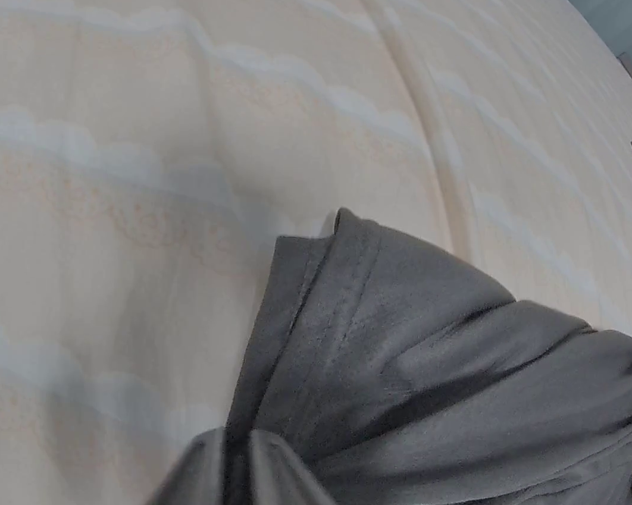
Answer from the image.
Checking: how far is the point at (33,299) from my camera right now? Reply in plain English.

The distance from the camera to the point at (33,299) is 70 millimeters.

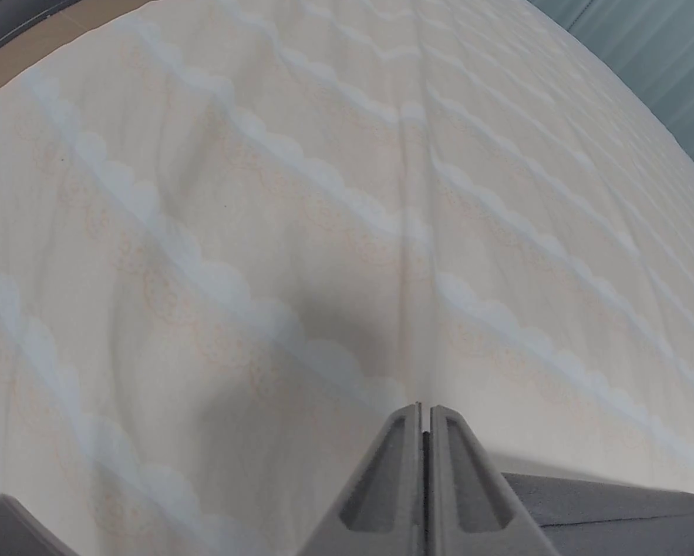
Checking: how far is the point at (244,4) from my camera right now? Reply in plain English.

The distance from the camera to the point at (244,4) is 201 millimeters.

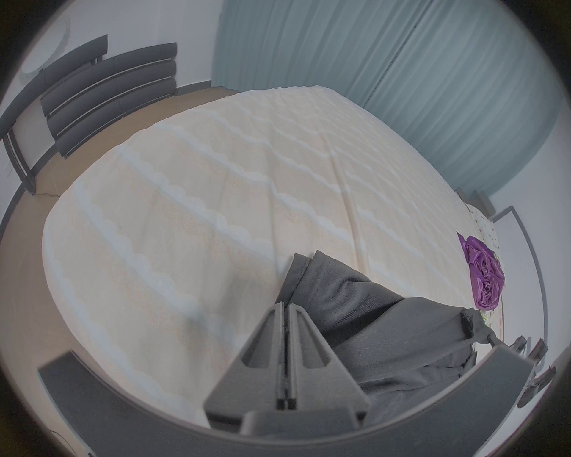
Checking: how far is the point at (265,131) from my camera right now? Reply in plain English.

The distance from the camera to the point at (265,131) is 251 millimeters.

